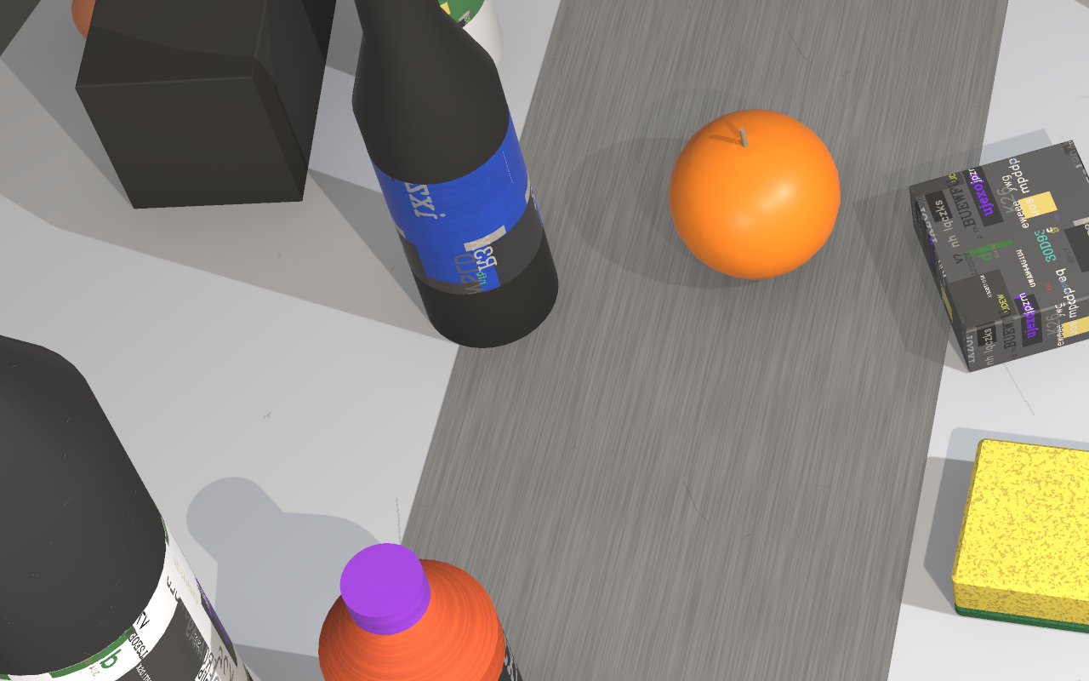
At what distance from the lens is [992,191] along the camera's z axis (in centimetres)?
115.0

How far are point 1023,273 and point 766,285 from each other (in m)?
0.12

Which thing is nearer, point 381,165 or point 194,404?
point 381,165

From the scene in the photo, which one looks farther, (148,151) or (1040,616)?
(148,151)

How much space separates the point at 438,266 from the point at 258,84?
12.4 cm

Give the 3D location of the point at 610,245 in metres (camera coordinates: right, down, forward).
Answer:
(0.029, -0.042, 1.208)

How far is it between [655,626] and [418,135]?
21.7 centimetres

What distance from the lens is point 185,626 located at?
98.8 cm

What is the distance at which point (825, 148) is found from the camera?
1.16m

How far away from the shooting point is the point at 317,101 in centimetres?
128.5

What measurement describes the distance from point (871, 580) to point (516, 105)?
1.003 ft

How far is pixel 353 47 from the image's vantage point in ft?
4.28

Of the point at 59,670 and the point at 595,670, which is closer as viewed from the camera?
the point at 59,670

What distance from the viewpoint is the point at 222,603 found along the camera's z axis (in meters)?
1.14

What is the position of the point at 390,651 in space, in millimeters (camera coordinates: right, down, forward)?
(-54, 110, 970)

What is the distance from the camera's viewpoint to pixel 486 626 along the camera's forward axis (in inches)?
38.94

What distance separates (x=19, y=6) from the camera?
8.578 ft

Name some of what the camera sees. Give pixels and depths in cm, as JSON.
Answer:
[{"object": "box", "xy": [1010, 253], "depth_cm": 113.1}]
